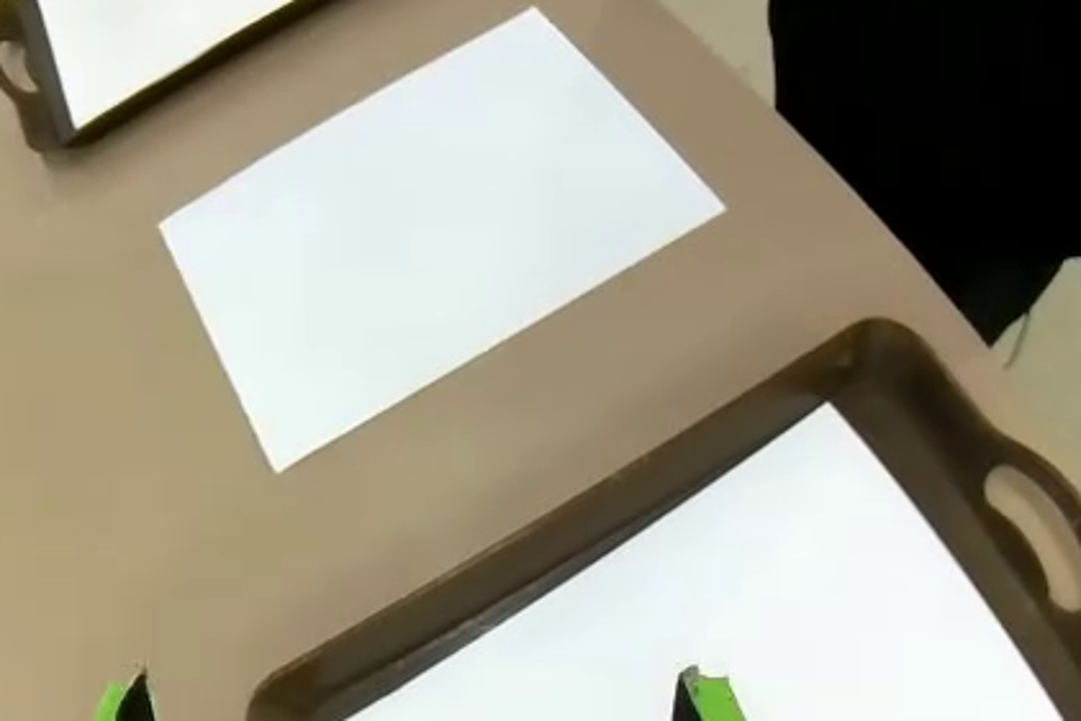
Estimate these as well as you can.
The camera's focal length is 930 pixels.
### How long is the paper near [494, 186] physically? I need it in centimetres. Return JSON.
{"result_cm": 29.4}

